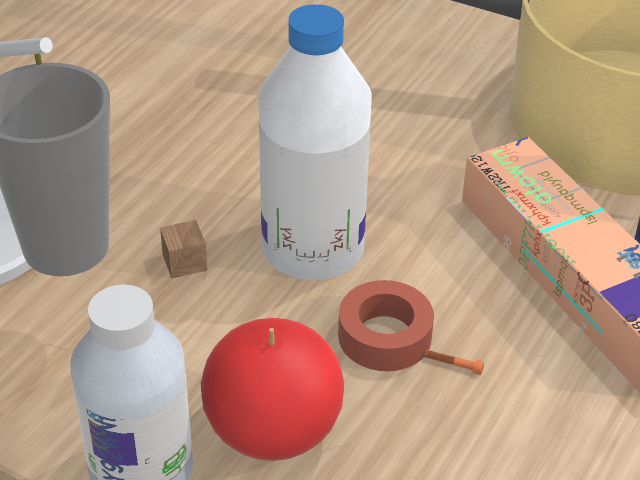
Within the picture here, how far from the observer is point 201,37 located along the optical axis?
979 millimetres

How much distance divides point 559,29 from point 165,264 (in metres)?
0.35

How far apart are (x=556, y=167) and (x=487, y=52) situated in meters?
0.18

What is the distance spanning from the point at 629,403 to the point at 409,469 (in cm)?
13.3

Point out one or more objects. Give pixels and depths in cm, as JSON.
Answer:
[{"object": "bottle", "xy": [314, 151], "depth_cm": 72.1}, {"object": "cube", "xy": [183, 248], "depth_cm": 77.5}]

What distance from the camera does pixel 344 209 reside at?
0.76 meters

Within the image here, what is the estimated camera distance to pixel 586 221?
2.544ft

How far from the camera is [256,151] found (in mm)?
880

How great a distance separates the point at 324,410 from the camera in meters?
0.66

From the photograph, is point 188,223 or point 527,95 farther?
point 527,95

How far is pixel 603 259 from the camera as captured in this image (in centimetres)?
75.1

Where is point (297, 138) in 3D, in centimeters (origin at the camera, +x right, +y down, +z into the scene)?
(-1.2, -5.6, 71.7)

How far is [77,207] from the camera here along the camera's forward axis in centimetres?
65.8

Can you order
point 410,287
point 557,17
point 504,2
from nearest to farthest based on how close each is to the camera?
point 410,287, point 504,2, point 557,17

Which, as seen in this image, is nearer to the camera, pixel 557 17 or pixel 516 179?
pixel 516 179

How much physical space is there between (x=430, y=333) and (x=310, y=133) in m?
0.13

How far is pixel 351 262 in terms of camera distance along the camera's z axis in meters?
0.79

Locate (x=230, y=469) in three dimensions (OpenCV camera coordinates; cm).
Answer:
(-4.7, 12.1, 68.4)
